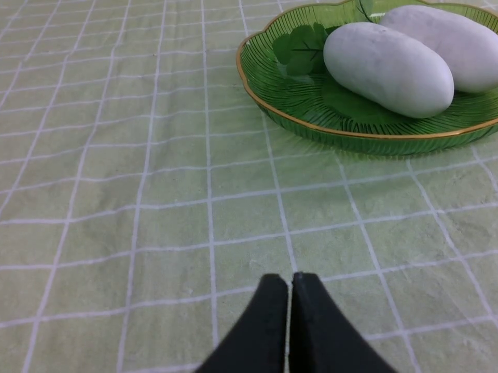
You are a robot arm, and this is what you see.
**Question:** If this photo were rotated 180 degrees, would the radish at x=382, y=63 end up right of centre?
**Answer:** No.

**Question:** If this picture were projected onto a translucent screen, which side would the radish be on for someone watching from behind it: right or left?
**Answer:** Left.

